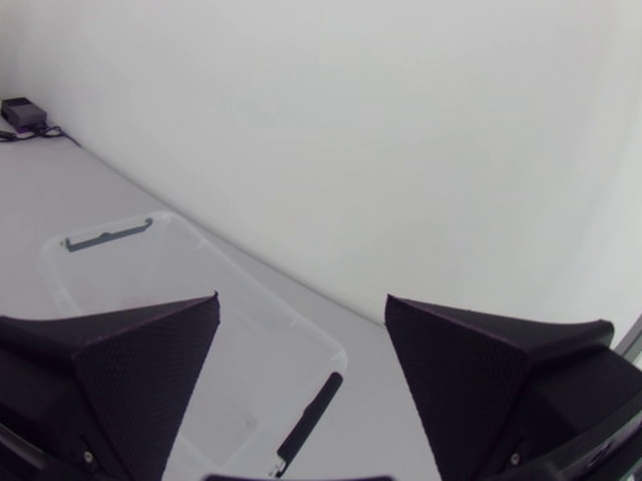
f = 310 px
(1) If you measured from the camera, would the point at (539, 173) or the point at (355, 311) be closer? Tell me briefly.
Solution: The point at (539, 173) is nearer the lens.
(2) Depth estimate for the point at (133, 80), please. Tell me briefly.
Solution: Close to 57.3 cm.
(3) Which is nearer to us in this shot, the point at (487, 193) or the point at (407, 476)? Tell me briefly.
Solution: I'd say the point at (407, 476).
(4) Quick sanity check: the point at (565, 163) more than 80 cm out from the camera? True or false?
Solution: False.
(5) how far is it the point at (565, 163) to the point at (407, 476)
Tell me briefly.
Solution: Just about 64.6 cm.
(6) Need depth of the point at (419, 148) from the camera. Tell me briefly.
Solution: Close to 52.8 cm.
